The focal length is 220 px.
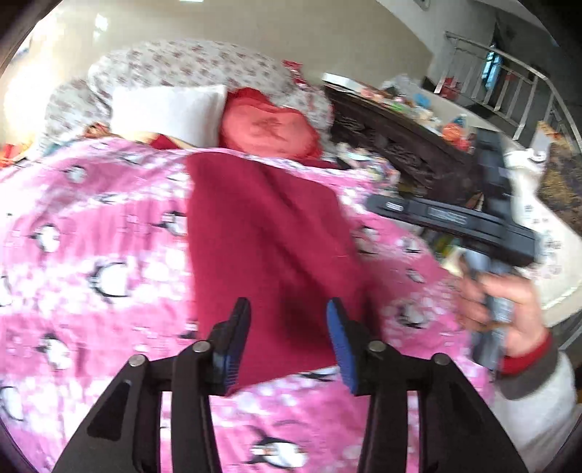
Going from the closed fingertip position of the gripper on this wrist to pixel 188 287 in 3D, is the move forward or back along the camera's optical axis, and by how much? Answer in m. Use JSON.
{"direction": "forward", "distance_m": 0.084}

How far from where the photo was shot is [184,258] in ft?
0.737

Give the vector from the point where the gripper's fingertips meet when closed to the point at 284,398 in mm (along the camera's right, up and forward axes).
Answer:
(-5, -109, 42)

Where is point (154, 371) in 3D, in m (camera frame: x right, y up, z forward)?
(-0.050, -0.048, 0.063)

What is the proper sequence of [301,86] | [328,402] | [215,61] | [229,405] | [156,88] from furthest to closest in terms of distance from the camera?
1. [301,86]
2. [215,61]
3. [156,88]
4. [328,402]
5. [229,405]

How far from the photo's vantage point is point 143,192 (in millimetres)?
256

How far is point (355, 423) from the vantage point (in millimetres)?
161

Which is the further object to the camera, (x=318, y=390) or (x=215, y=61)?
(x=215, y=61)

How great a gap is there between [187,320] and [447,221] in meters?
0.250

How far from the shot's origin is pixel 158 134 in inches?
20.15

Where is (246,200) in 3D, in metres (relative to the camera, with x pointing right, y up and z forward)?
(-0.045, 0.045, 0.225)

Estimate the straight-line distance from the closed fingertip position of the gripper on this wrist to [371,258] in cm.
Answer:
25.0

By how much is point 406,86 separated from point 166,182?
156.6 cm

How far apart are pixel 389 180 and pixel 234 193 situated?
68.2 centimetres

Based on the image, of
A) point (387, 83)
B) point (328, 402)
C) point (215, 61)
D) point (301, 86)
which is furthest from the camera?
point (387, 83)

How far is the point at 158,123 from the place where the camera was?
0.522 metres

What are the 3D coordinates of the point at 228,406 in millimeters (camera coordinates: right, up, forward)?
(-53, -142, 153)

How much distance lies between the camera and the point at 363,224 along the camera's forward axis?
0.450m

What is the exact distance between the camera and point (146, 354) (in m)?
0.159

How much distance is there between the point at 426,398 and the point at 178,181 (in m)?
0.376

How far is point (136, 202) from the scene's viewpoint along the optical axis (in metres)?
0.235

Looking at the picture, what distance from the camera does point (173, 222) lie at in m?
0.245

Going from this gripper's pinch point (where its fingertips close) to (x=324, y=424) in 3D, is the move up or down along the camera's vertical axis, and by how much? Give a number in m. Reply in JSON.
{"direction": "down", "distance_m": 0.135}

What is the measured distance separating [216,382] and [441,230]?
7.14 inches

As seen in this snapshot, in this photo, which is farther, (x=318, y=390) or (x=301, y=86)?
(x=301, y=86)

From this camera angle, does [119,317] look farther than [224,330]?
Yes

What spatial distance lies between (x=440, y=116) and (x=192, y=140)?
5.801ft
